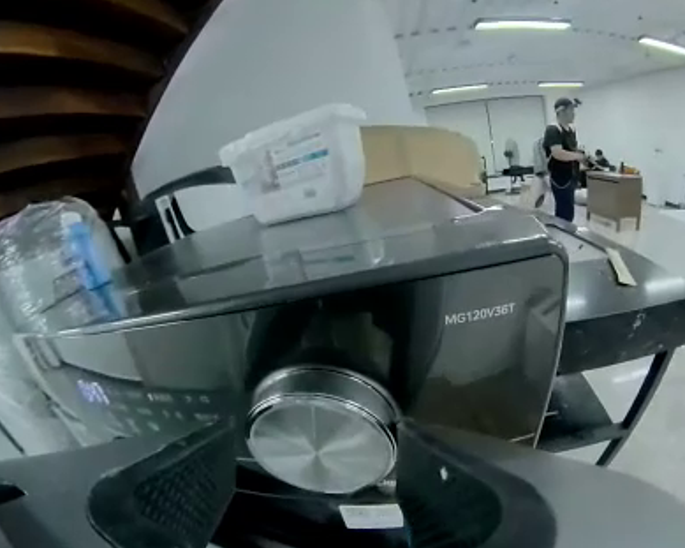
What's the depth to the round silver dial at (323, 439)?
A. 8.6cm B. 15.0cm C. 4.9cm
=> A.
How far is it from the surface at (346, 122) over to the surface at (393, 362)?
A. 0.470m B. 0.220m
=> B.
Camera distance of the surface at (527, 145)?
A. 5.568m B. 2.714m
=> A.
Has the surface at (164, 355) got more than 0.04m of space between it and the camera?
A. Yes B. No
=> A.
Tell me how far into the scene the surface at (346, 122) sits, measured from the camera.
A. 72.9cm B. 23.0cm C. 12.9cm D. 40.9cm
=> B.
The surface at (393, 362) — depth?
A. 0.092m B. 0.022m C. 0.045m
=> A.
